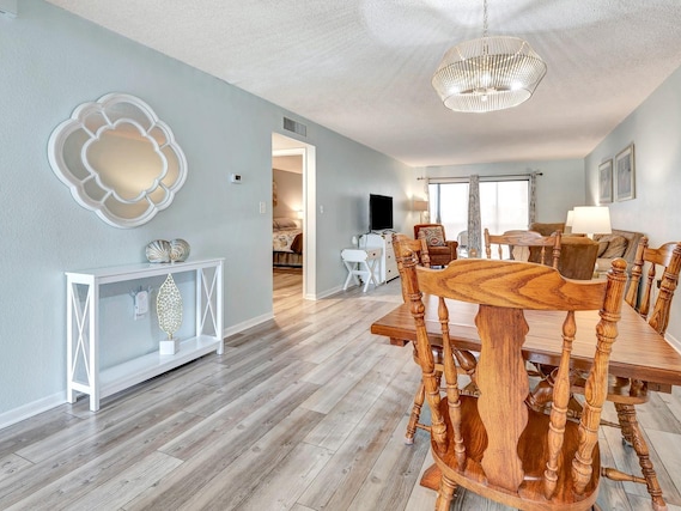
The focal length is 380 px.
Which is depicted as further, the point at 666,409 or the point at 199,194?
the point at 199,194

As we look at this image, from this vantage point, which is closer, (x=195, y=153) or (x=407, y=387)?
(x=407, y=387)

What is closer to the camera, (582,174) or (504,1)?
(504,1)

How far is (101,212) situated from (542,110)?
168 inches

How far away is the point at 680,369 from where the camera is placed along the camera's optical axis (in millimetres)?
912

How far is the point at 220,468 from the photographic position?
64.2 inches

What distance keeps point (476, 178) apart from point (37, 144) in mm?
7486

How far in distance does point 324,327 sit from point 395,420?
1.77m

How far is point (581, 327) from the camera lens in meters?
1.28

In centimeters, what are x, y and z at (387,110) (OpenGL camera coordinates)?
(51, 157, -413)

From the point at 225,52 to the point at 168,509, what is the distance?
2702 millimetres

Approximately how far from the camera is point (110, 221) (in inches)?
96.7

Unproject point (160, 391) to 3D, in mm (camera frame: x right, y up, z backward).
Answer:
(-1080, -824, -2358)

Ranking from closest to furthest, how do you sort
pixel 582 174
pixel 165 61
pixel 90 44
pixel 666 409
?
pixel 666 409 < pixel 90 44 < pixel 165 61 < pixel 582 174

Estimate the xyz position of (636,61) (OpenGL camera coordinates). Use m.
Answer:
(2.26, 1.48, -2.83)

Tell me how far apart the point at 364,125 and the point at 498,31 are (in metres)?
2.50

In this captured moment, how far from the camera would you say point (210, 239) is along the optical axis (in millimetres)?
3212

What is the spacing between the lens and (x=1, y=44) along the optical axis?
6.54 feet

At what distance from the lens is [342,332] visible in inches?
138

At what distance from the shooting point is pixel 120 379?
228cm

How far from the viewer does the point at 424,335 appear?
3.21ft

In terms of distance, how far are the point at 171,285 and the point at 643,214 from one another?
446 cm

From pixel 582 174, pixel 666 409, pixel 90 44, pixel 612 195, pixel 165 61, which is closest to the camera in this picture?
pixel 666 409
